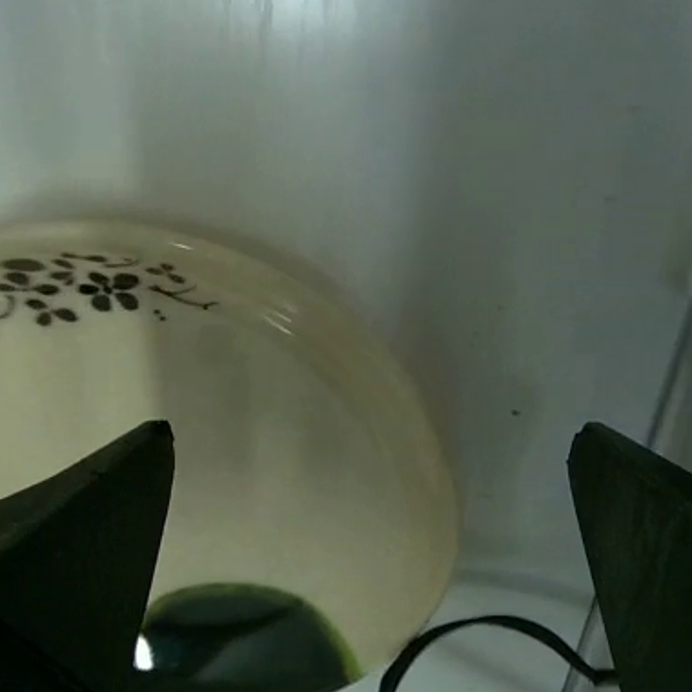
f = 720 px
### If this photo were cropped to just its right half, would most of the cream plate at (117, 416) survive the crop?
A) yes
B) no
B)

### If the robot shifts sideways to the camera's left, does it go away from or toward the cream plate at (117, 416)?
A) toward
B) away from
A)

